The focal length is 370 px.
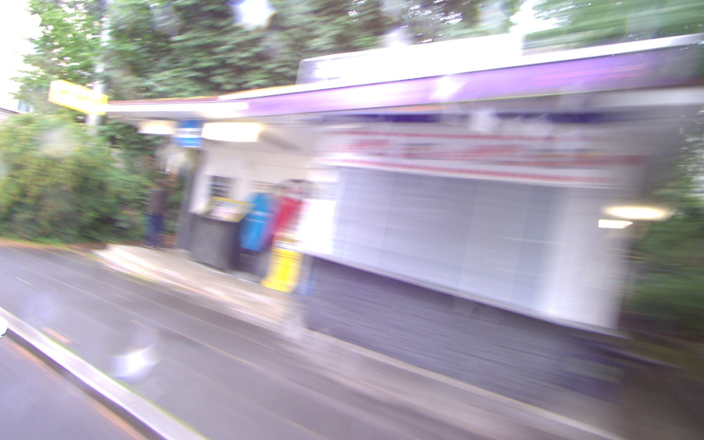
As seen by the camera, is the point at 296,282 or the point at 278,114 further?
the point at 296,282

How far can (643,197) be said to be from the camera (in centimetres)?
528

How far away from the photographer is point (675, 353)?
6.56m

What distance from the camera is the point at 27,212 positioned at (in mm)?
8708

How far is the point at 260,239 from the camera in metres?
7.99

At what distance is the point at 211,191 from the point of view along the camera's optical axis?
959 cm

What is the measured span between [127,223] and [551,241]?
11247mm

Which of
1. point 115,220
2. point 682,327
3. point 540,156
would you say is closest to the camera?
point 540,156

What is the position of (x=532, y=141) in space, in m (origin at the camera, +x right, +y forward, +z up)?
(1.87, 3.81, 0.77)

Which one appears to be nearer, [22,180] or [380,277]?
[380,277]

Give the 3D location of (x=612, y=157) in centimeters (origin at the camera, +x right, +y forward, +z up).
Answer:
(239, 340, 55)

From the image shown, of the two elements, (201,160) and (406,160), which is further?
(201,160)

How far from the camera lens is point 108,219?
11.2 meters

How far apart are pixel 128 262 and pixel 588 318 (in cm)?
822

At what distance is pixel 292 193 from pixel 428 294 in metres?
4.39

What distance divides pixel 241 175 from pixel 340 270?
5200mm

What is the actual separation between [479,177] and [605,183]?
3.81ft

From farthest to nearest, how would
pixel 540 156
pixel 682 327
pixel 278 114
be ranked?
pixel 682 327, pixel 540 156, pixel 278 114

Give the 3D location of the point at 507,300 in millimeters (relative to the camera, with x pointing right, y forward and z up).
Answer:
(1602, 3770, -794)

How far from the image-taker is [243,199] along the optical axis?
8.97m

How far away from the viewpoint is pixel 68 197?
9308mm

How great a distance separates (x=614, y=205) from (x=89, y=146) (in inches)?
441

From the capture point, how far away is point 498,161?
398 cm
